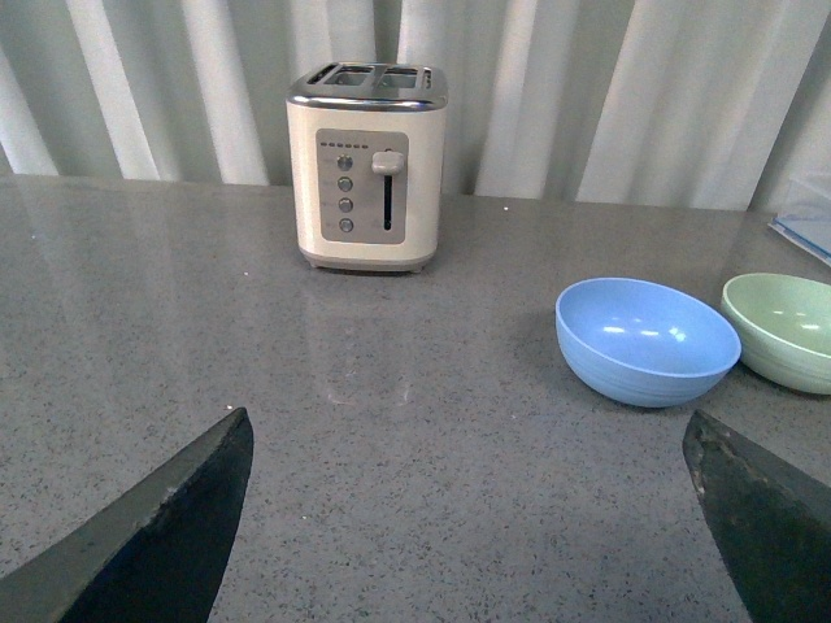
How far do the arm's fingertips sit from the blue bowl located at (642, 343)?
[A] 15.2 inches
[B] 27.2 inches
[A]

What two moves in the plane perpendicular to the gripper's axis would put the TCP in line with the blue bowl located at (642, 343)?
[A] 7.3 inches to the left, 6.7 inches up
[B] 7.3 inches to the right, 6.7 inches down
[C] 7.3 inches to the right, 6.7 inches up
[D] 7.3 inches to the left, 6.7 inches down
[B]

